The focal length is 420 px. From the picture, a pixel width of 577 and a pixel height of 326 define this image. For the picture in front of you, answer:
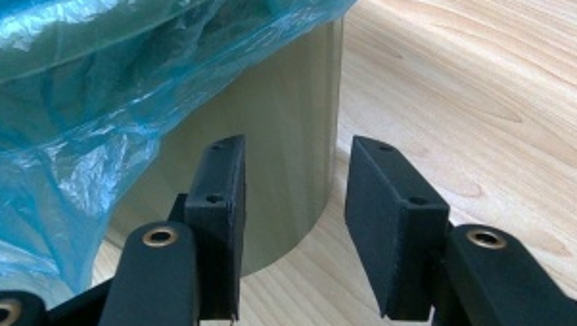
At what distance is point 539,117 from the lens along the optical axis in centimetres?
28.5

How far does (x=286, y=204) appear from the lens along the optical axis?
0.731 ft

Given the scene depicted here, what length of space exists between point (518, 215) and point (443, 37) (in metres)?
0.16

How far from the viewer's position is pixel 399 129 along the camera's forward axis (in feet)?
0.97

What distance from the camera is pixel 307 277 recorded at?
0.24 m

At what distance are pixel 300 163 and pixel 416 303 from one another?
13.1 cm

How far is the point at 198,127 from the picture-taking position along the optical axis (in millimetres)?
164

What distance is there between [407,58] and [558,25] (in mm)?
115

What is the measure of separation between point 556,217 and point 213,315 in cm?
23.3

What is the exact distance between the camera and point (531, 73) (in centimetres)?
30.7

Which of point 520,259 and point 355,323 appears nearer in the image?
point 520,259

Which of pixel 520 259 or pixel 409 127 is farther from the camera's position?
pixel 409 127

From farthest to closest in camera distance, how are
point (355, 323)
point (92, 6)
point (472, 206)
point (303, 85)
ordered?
1. point (472, 206)
2. point (355, 323)
3. point (303, 85)
4. point (92, 6)

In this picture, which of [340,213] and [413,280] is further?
[340,213]

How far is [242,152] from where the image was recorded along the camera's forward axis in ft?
0.33

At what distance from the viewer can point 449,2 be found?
36.5 cm

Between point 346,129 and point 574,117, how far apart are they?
144 mm

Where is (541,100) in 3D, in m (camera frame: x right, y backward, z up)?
(0.170, -0.293, 0.042)

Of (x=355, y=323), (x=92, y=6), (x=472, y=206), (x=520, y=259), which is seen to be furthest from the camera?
(x=472, y=206)

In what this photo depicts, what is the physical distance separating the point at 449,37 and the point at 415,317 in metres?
0.31

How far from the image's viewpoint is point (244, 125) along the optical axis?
0.17m

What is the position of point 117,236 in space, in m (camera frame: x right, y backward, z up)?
(-0.086, -0.205, -0.037)

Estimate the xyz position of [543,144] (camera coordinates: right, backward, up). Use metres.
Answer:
(0.159, -0.273, 0.012)
